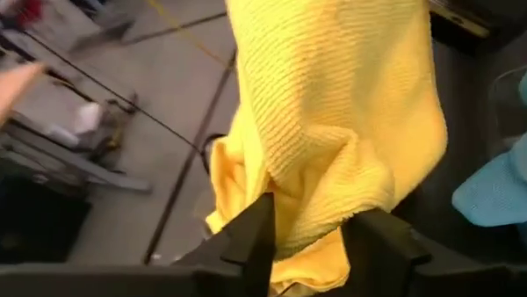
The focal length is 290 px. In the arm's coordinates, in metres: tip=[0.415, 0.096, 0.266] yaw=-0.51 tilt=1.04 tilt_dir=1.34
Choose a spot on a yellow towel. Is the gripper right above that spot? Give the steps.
Yellow towel: at (309, 230)
Spot straight below the gripper: (309, 210)
Error right in the picture ≈ 0.001 m
Error up in the picture ≈ -0.010 m
Picture right, in the arm's axes = (cos(yaw), sin(yaw)) = (cos(-0.51), sin(-0.51)) = (0.873, -0.488)
Picture up, in the arm's axes = (-sin(yaw), cos(yaw)) = (0.488, 0.873)
Move = error right * picture right + error up * picture up = 0.001 * (0.873, -0.488) + (-0.010) * (0.488, 0.873) = (-0.004, -0.009) m
New position = tip + move = (0.415, 0.096) + (-0.004, -0.009) = (0.411, 0.087) m
Distance to move = sqrt((-0.004)^2 + (-0.009)^2) = 0.010 m
Lined up (within 0.02 m)? 0.010 < 0.02, so yes
